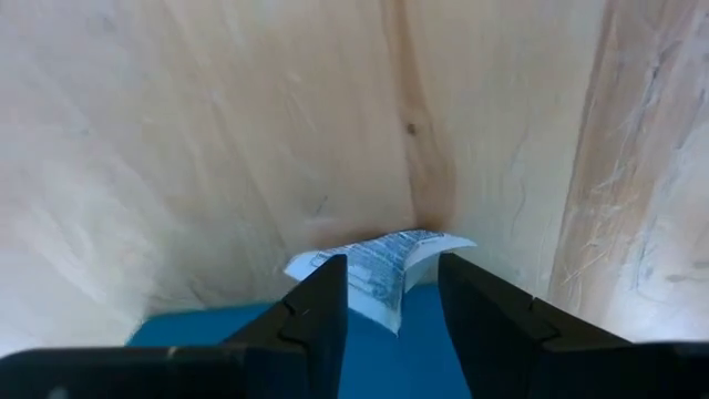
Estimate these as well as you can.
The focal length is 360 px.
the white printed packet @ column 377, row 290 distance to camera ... 4.9 inches.
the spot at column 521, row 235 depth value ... 5.1 inches.
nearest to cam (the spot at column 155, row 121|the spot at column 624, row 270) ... The spot at column 155, row 121.
